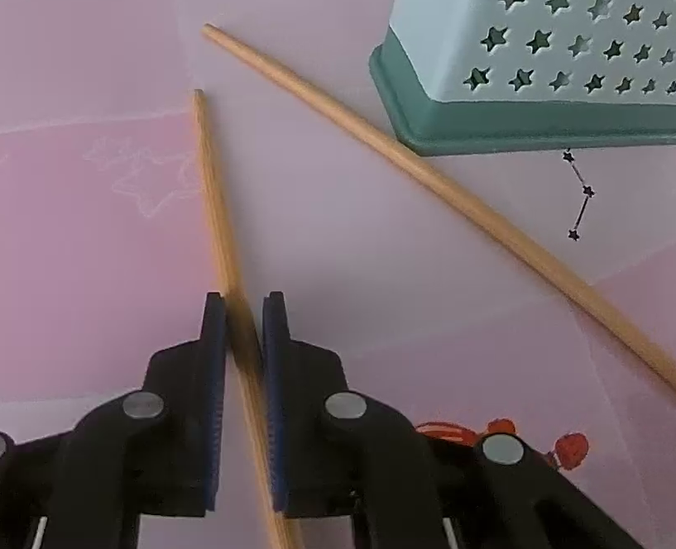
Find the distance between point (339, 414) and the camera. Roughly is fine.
Roughly 8 cm

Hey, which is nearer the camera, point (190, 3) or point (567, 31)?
Point (567, 31)

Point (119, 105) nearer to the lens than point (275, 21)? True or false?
True

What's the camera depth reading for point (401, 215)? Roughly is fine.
Roughly 16 cm

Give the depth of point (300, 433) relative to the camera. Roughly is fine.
Roughly 8 cm

